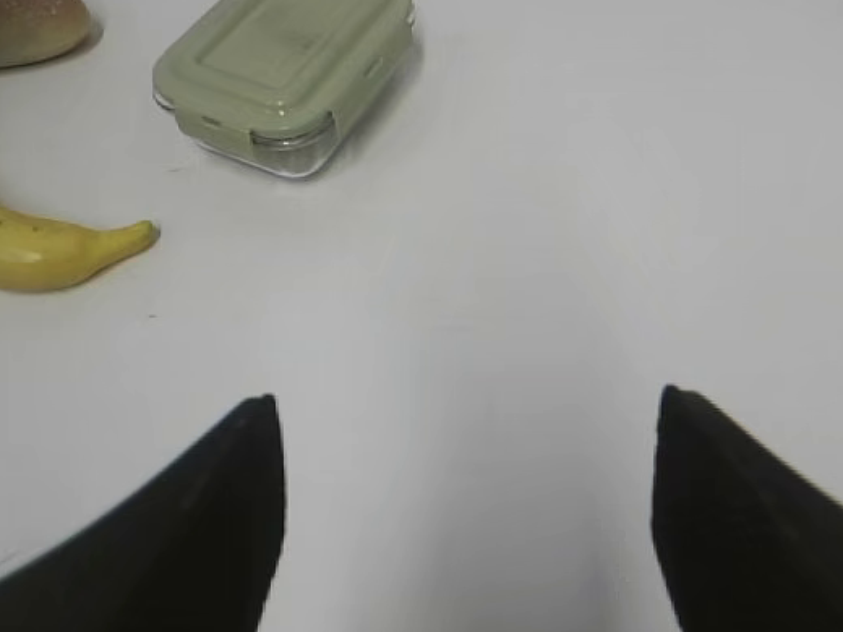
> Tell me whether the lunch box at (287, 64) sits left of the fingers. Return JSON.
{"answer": true}
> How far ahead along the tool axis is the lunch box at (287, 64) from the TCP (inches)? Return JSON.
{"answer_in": 13.1}
